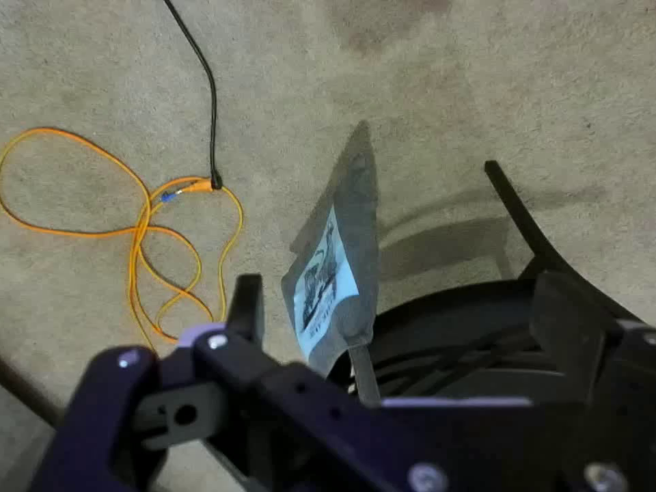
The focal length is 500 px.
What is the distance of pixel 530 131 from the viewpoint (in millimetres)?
1201

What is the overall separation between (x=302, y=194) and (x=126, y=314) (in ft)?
2.14

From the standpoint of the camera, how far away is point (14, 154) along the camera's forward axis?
1256 mm

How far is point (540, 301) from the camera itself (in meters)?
0.16

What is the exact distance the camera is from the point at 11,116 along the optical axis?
3.970 ft

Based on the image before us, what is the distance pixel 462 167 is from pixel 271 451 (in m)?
1.22

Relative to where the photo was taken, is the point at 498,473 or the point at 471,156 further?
the point at 471,156

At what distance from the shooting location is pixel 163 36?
111.9 centimetres

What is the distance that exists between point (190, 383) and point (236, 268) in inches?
50.96

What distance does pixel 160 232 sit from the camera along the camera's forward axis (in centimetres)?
133.9

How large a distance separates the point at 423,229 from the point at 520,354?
0.75 m

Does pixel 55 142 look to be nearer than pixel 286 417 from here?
No

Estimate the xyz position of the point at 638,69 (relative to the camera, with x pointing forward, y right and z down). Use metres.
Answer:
(1.134, 0.682, -0.389)

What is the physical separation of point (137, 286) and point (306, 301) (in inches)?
28.45

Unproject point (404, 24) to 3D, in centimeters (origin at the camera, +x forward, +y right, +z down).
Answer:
(109.6, 16.4, -48.1)

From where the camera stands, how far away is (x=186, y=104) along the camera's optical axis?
3.891 feet

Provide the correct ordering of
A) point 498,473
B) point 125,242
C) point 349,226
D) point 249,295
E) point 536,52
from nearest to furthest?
point 498,473
point 249,295
point 349,226
point 536,52
point 125,242

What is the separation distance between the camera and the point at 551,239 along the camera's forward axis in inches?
52.45

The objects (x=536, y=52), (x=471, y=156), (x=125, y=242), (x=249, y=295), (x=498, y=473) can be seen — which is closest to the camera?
(x=498, y=473)

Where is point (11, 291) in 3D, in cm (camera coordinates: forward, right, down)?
(144.0, -93.1, 13.4)

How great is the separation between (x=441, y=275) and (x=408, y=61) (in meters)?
0.57

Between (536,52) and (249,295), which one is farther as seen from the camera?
(536,52)

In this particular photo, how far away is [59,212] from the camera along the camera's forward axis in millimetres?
1325
